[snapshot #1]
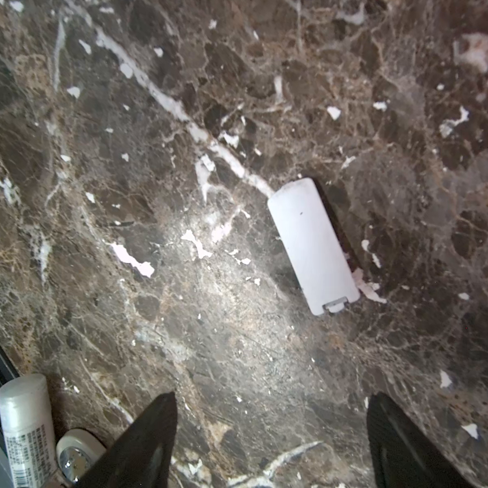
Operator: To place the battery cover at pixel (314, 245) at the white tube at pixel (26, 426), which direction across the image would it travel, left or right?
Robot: left
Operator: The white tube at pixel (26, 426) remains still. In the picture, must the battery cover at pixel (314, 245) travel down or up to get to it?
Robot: down
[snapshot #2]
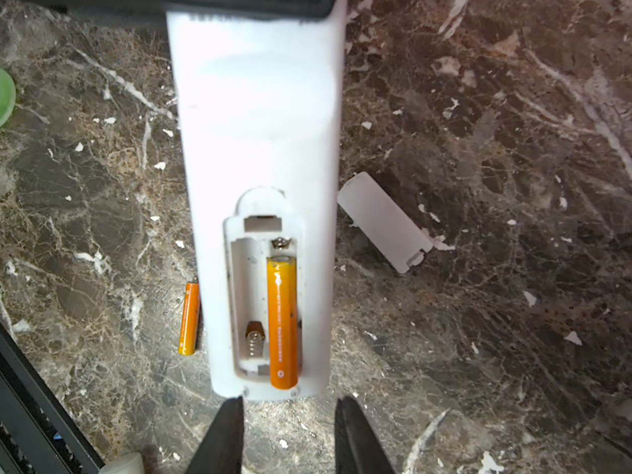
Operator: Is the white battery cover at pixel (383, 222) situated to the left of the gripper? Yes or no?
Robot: no
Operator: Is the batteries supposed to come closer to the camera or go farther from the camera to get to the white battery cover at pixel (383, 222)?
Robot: farther
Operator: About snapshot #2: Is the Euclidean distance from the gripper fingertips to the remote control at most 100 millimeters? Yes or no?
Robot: yes
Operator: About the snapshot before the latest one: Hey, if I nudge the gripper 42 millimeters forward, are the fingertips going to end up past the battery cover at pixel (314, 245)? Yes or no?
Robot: no
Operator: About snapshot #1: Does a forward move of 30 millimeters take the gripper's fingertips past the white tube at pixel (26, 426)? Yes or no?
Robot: no
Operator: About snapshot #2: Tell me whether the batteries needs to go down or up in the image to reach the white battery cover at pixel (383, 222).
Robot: up
